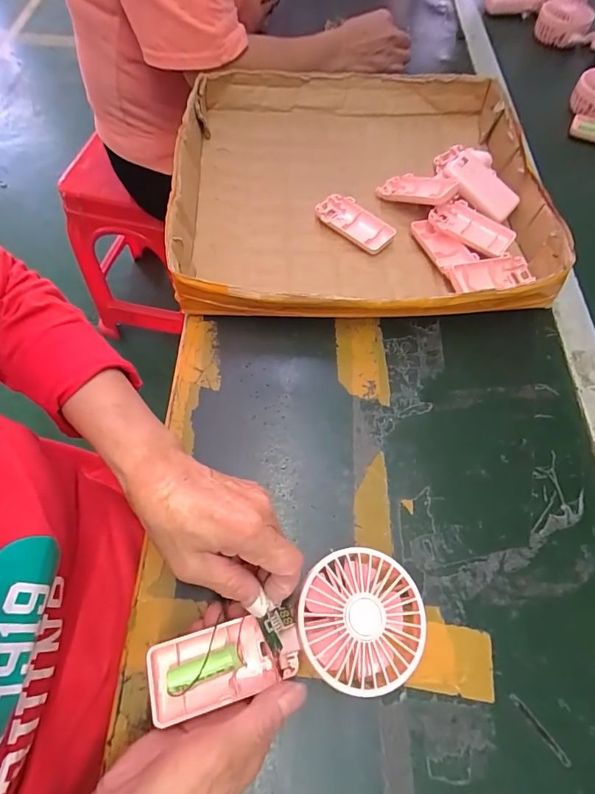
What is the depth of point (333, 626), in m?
0.265
